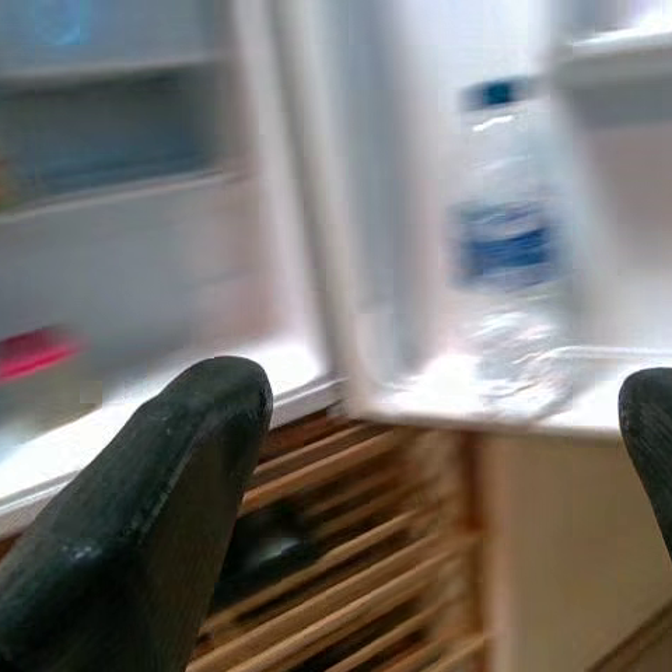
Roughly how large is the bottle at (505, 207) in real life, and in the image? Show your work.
Real size: about 20.5 cm
Edges: (495, 82), (523, 415)
Size in pixels = sqrt((523 - 495)^2 + (415 - 82)^2) = 334 px
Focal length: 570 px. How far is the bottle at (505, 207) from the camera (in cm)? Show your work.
Distance from the camera = focal length * real size / size in pixels = 570 * 20.5 / 334 = 35.0 cm
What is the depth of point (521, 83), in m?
0.322
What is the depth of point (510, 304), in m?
0.375
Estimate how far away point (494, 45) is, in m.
0.317
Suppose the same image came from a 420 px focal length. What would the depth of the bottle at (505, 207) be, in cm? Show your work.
Distance from the camera = focal length * real size / size in pixels = 420 * 20.5 / 334 = 25.8 cm
